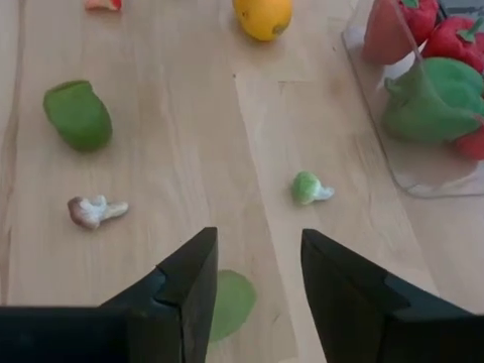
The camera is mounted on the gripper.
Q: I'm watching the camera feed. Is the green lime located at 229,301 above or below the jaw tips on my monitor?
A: below
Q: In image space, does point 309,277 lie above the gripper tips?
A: no
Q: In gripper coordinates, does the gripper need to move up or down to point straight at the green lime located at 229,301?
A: down
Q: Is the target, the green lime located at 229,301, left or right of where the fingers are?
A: left
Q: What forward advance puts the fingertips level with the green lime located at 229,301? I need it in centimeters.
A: ~6.8 cm
